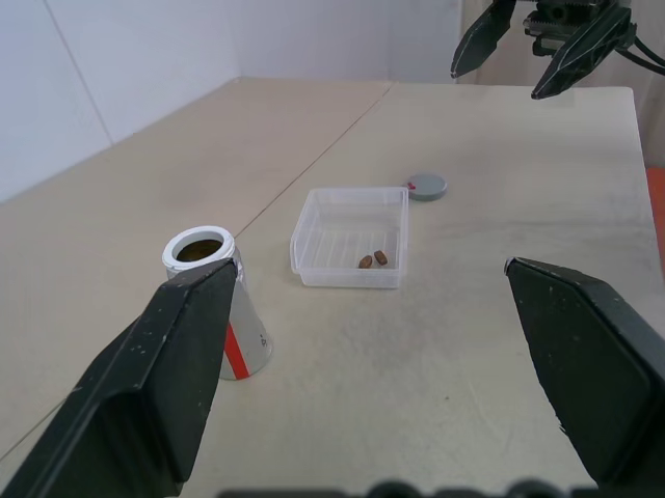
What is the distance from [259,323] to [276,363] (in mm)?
33

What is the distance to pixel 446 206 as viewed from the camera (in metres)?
0.44

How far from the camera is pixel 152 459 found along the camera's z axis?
0.06m

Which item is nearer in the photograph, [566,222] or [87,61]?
[566,222]

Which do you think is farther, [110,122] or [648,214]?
[110,122]

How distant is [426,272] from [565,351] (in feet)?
0.94

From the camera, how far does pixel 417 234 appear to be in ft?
1.33

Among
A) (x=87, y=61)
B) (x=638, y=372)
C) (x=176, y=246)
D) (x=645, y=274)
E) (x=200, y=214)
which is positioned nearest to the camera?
(x=638, y=372)

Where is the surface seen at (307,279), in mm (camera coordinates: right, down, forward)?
(-24, 25, 361)

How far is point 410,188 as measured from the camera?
18.43 inches

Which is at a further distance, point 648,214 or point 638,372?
point 648,214

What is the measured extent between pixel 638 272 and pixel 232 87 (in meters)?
0.86

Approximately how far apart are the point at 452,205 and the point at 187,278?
0.40 m

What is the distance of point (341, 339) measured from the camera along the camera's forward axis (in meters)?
0.31

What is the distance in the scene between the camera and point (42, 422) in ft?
0.92

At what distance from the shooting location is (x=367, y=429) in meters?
0.25

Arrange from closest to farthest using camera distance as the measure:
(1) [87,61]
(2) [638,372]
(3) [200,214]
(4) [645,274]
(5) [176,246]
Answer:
(2) [638,372] → (5) [176,246] → (4) [645,274] → (3) [200,214] → (1) [87,61]

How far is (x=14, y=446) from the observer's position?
0.873ft

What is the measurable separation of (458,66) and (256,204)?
270mm

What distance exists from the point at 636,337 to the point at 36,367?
0.39 meters

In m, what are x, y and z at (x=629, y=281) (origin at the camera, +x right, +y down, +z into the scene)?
(0.243, 0.025, 0.330)

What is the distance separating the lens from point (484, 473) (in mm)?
225

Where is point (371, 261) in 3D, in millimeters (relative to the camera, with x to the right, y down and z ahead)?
(33, 10, 369)
